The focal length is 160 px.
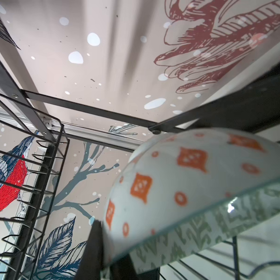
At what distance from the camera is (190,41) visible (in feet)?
0.807

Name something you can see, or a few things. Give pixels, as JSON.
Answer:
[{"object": "grey-green patterned bowl", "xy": [185, 181]}]

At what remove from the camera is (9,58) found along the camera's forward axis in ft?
0.974

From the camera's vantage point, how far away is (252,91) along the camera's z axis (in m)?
0.107

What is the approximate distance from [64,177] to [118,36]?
1.632 feet

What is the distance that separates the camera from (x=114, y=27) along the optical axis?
233 millimetres

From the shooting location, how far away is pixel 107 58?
0.284m

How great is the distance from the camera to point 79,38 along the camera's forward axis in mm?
251

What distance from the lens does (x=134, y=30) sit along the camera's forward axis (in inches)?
9.23

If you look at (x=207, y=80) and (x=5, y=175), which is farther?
(x=5, y=175)

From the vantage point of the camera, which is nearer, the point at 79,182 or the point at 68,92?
the point at 68,92

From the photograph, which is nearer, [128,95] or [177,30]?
[177,30]

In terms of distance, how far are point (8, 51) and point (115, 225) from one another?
40.2cm

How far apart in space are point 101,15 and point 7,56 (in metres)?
0.250

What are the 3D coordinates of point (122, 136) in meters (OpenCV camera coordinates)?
(-0.074, -0.011, 0.629)

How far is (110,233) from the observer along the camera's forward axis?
0.233ft

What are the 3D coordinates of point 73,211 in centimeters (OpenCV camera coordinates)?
(-24.5, 24.8, 54.2)
